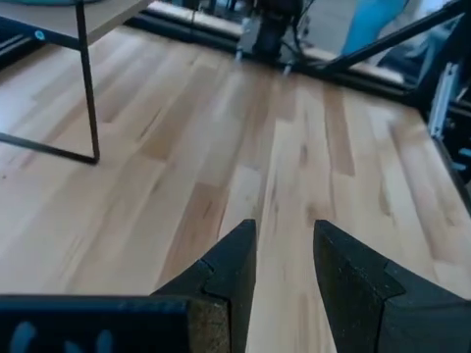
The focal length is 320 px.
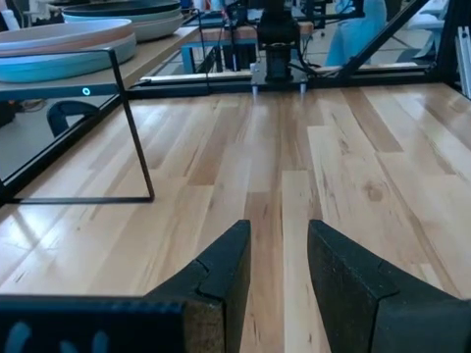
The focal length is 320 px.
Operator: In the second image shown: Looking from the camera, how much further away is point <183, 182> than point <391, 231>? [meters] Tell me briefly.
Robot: 0.124 m more distance.
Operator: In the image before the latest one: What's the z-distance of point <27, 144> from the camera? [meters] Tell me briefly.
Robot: Somewhere near 0.390 m.
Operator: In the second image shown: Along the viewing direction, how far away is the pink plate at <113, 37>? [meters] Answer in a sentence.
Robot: It's roughly 0.382 m from the lens.
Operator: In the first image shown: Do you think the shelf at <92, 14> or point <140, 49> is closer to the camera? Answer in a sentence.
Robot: The shelf at <92, 14> sits closer.
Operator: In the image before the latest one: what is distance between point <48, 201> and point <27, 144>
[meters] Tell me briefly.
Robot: Somewhere around 0.094 m.
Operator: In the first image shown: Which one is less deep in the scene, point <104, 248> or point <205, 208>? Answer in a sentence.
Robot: Point <104, 248> is closest.
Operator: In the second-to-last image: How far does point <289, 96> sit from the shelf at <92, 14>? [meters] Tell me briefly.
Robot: About 0.375 m.
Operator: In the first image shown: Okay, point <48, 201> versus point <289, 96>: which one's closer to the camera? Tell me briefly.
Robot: Point <48, 201>, it seems.
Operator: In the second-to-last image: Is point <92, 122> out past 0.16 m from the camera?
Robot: yes
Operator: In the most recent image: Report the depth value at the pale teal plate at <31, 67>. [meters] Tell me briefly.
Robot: Approximately 0.337 m.
